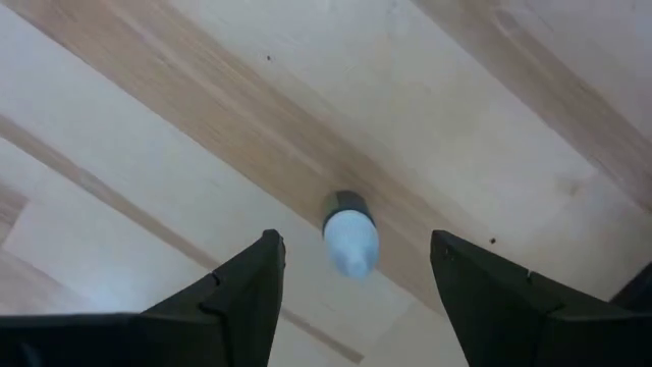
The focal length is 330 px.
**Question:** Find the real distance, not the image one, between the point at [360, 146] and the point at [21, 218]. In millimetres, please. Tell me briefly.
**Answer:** The distance of the point at [360, 146] from the point at [21, 218] is about 143 mm.

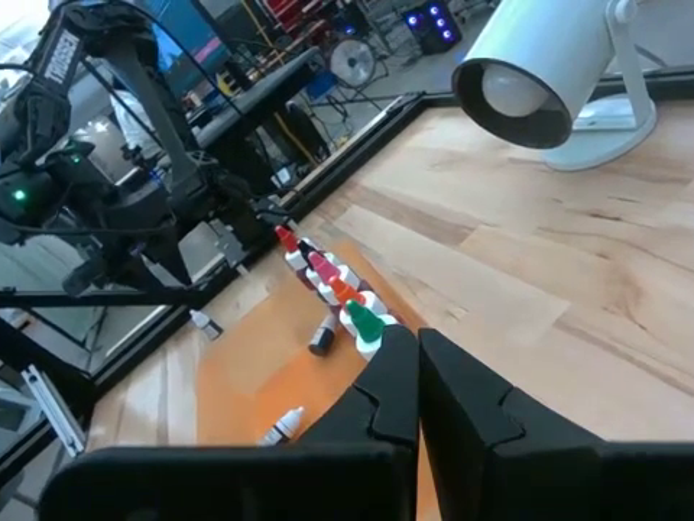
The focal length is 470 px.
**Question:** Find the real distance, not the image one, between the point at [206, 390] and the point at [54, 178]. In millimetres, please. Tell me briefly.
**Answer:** The distance of the point at [206, 390] from the point at [54, 178] is about 309 mm.

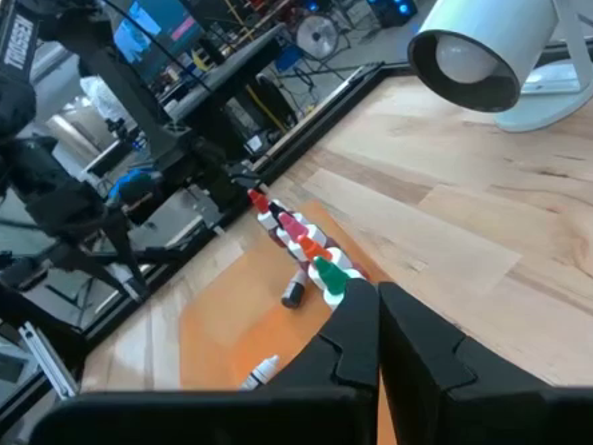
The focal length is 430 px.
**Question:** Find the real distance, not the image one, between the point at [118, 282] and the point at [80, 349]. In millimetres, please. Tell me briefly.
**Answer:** The distance of the point at [118, 282] from the point at [80, 349] is about 318 mm.

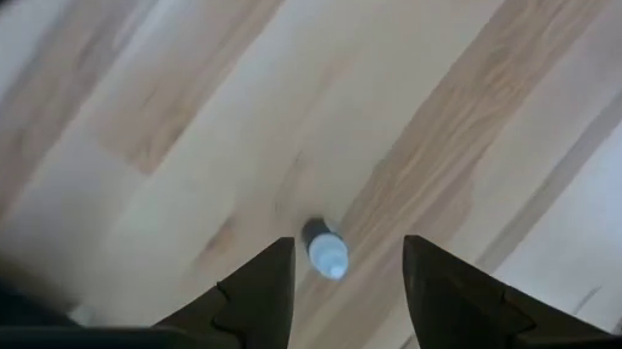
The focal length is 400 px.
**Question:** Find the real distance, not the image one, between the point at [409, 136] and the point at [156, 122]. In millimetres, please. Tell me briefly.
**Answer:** The distance of the point at [409, 136] from the point at [156, 122] is about 131 mm.

